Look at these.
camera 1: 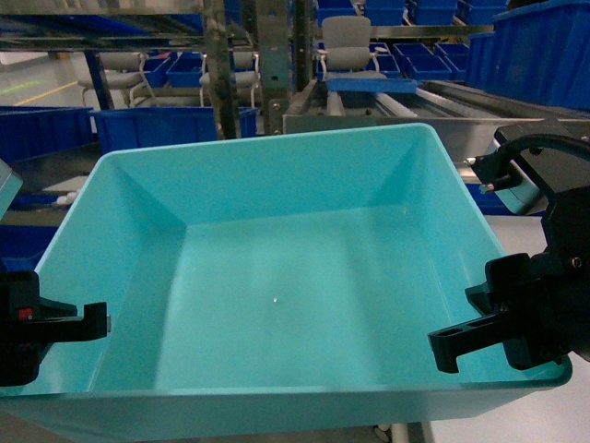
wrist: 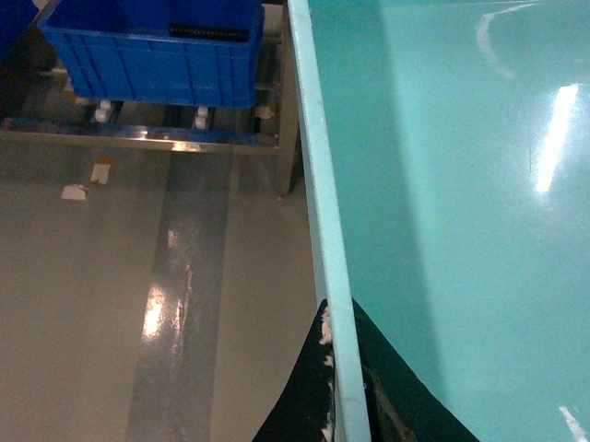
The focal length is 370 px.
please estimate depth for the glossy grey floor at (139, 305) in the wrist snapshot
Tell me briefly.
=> Depth: 924 mm.
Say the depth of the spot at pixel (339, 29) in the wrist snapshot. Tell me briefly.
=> It's roughly 177 mm from the lens.
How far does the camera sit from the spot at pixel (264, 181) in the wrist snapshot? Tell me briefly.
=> Looks like 1094 mm.
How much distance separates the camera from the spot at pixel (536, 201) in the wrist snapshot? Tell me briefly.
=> Close to 171 mm.
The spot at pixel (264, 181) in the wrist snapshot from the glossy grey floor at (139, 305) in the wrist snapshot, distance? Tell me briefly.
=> They're about 475 mm apart.
